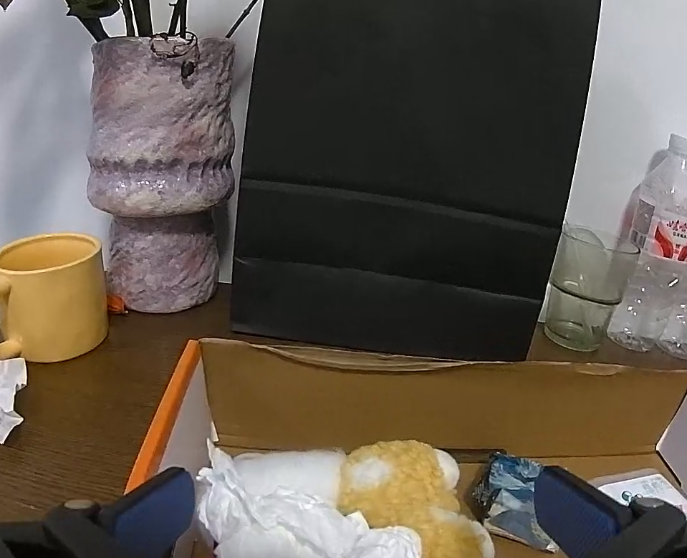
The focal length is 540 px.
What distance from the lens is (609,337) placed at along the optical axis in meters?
0.523

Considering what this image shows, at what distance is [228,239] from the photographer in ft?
1.777

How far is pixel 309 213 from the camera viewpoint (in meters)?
0.422

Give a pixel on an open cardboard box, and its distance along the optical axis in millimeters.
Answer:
[440, 395], 304 millimeters

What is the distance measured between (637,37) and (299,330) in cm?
44.4

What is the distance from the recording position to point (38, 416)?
314mm

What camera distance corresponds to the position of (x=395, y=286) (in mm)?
434

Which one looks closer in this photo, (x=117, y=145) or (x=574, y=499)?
(x=574, y=499)

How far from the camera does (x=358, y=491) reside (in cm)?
21.3

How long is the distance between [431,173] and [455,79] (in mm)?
76

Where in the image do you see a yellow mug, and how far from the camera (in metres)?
(43, 296), 0.356 metres

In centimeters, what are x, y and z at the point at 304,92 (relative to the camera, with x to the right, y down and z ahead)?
(-3.0, -14.4, 39.3)

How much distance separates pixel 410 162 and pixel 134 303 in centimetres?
27.2

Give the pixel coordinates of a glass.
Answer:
(587, 289)

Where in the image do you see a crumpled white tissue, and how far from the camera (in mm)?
[297,541], 149 mm

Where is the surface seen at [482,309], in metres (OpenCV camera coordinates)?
(0.115, 0.024, 0.433)

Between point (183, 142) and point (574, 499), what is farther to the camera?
point (183, 142)

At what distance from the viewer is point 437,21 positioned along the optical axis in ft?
1.218

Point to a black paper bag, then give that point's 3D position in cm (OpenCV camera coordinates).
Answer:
[412,160], at (5.2, -9.2, 40.4)

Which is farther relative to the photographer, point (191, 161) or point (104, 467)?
point (191, 161)

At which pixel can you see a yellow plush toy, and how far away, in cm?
[419, 506], 19.8 cm

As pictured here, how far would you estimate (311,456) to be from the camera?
0.783 feet

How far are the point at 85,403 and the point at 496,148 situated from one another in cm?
35.4
